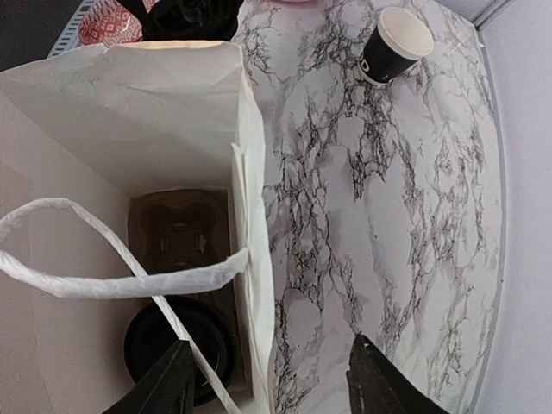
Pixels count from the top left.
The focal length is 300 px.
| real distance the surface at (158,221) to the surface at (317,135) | 23.2 cm |
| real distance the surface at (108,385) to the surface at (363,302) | 31.0 cm |
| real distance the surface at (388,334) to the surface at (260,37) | 47.1 cm |
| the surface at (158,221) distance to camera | 31.8 cm |
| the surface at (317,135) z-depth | 39.2 cm |
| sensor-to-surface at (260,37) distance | 40.7 cm |
